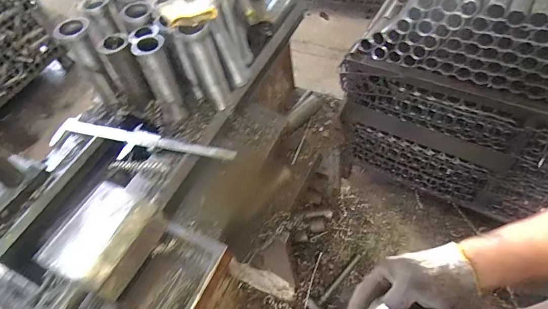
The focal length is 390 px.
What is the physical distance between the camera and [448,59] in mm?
1049

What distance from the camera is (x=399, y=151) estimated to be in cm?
136.1

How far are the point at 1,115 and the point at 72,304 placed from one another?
74.13 inches

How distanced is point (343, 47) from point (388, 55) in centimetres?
102.9

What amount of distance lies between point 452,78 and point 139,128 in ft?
2.728

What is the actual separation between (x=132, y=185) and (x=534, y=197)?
1122 millimetres

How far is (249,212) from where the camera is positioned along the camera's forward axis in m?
1.054

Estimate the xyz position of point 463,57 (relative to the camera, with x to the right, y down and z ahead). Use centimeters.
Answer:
(49.3, -25.2, 101.8)

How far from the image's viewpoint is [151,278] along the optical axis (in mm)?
583

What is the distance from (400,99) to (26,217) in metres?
0.996

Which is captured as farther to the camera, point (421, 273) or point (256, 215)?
point (256, 215)

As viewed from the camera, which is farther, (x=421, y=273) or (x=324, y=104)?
(x=324, y=104)

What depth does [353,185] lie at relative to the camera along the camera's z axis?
5.343ft

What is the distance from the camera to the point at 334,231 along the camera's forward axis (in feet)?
4.958

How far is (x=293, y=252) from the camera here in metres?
1.372

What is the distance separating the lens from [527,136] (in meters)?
1.034

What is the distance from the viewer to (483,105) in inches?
41.75

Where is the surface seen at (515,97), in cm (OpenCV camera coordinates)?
(61.1, -14.5, 98.8)

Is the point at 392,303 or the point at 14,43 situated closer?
the point at 392,303

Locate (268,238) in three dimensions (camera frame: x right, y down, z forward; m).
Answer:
(-0.015, 0.213, 0.987)

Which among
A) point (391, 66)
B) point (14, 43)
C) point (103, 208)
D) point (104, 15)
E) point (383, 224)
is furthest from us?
point (14, 43)

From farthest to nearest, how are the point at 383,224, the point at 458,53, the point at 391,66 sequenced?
the point at 383,224 > the point at 391,66 > the point at 458,53

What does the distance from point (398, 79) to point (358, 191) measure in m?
0.602
